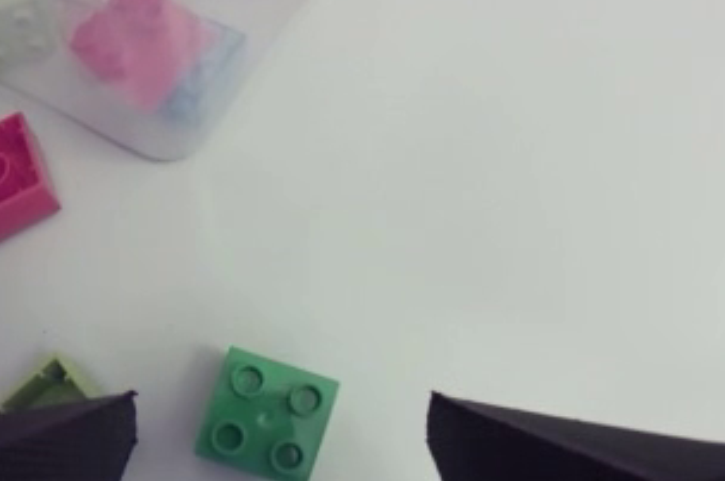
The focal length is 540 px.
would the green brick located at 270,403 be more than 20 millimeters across yes
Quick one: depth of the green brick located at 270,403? about 141 millimeters
